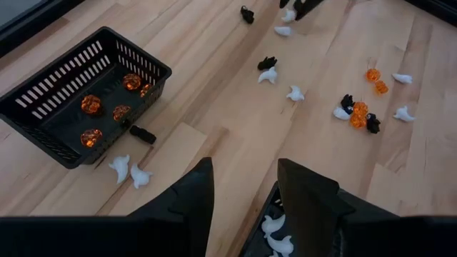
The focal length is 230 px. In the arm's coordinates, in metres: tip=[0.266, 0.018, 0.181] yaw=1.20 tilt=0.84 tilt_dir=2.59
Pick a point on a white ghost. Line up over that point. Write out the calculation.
White ghost: pixel (140, 175)
Spot straight below the gripper: (208, 218)
Error right in the image: about -0.085 m
Error up in the image: about 0.044 m
Image right, in the arm's axes = (cos(yaw), sin(yaw)) = (cos(1.20), sin(1.20)) = (0.362, 0.932)
Image up, in the arm's axes = (-sin(yaw), cos(yaw)) = (-0.932, 0.362)
Move = error right * image right + error up * image up = -0.085 * (0.362, 0.932) + 0.044 * (-0.932, 0.362) = (-0.072, -0.063) m
New position = tip + move = (0.266, 0.018) + (-0.072, -0.063) = (0.194, -0.045) m
Length of the move = sqrt((-0.072)^2 + (-0.063)^2) = 0.096 m
Lined up to begin with (within 0.02 m)? 0.096 >= 0.02, so no
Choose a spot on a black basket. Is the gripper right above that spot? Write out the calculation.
Black basket: pixel (40, 106)
Spot straight below the gripper: (208, 218)
Error right in the image: about -0.210 m
Error up in the image: about 0.117 m
Image right, in the arm's axes = (cos(yaw), sin(yaw)) = (cos(1.20), sin(1.20)) = (0.362, 0.932)
Image up, in the arm's axes = (-sin(yaw), cos(yaw)) = (-0.932, 0.362)
Move = error right * image right + error up * image up = -0.210 * (0.362, 0.932) + 0.117 * (-0.932, 0.362) = (-0.185, -0.153) m
New position = tip + move = (0.266, 0.018) + (-0.185, -0.153) = (0.081, -0.135) m
Length of the move = sqrt((-0.185)^2 + (-0.153)^2) = 0.240 m
Lined up (within 0.02 m)? 0.240 >= 0.02, so no
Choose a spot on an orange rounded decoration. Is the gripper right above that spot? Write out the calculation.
Orange rounded decoration: pixel (91, 135)
Spot straight below the gripper: (208, 218)
Error right in the image: about -0.150 m
Error up in the image: about 0.091 m
Image right, in the arm's axes = (cos(yaw), sin(yaw)) = (cos(1.20), sin(1.20)) = (0.362, 0.932)
Image up, in the arm's axes = (-sin(yaw), cos(yaw)) = (-0.932, 0.362)
Move = error right * image right + error up * image up = -0.150 * (0.362, 0.932) + 0.091 * (-0.932, 0.362) = (-0.139, -0.107) m
New position = tip + move = (0.266, 0.018) + (-0.139, -0.107) = (0.127, -0.089) m
Length of the move = sqrt((-0.139)^2 + (-0.107)^2) = 0.175 m
Lined up (within 0.02 m)? 0.175 >= 0.02, so no
